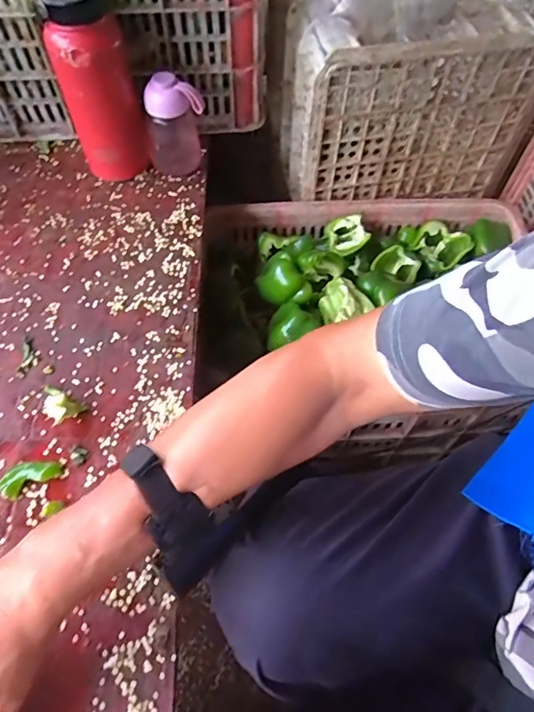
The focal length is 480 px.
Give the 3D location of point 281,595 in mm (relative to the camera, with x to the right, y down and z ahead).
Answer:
(10, 165, 339)

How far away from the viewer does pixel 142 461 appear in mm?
315

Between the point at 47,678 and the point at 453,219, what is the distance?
766mm

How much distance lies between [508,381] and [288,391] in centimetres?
12.9

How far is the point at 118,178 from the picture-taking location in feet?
2.21

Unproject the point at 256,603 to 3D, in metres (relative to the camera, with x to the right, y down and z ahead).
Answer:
(-0.007, 0.172, 0.343)

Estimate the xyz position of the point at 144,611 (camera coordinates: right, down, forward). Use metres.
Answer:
(-0.104, 0.215, 0.416)

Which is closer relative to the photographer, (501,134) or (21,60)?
(21,60)

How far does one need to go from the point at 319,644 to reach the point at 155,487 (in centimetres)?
15.6

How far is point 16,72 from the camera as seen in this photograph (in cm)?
63.0

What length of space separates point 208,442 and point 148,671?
217 mm

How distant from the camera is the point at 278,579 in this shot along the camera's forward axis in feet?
1.12

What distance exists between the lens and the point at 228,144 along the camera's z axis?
100.6 centimetres

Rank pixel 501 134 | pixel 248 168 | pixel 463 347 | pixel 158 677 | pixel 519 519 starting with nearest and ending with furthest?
pixel 463 347 → pixel 519 519 → pixel 158 677 → pixel 501 134 → pixel 248 168

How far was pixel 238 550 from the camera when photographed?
1.170ft

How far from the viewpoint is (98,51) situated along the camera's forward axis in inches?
21.34

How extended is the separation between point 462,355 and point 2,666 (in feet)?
1.06

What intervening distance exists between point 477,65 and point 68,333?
0.62 metres

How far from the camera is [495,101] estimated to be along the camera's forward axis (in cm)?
67.9

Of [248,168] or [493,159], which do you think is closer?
[493,159]

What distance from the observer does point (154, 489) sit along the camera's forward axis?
30.9 centimetres

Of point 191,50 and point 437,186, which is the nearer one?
point 191,50

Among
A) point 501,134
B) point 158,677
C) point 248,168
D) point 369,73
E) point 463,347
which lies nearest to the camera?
point 463,347
